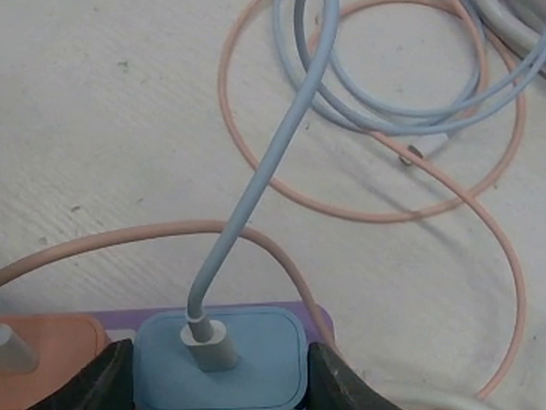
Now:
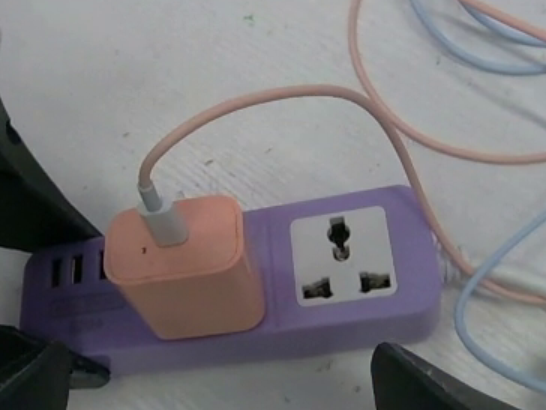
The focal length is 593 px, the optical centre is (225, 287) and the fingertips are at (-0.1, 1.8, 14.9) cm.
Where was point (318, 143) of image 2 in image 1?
[192, 196]
